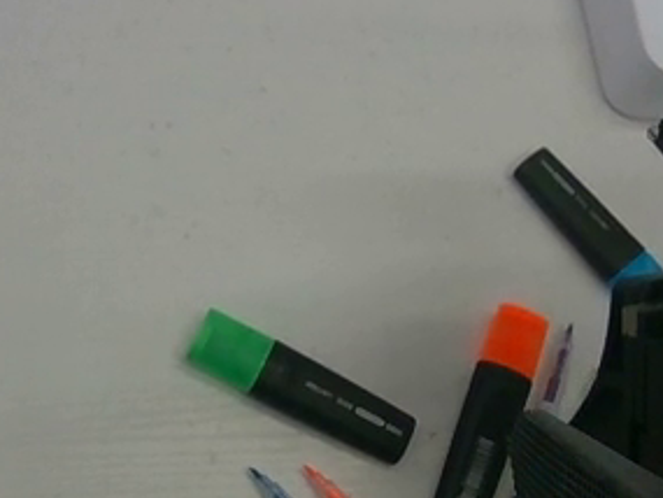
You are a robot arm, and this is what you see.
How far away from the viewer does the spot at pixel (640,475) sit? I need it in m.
0.118 metres or so.
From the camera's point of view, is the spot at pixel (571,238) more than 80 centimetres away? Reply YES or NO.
NO
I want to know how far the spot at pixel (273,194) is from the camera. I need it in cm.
Close to 43.7 centimetres.
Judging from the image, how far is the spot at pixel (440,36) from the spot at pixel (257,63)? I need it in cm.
I'd say 10.4 centimetres.
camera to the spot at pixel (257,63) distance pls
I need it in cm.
Depth: 46.4 centimetres.
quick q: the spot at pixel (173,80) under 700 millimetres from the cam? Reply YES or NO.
YES
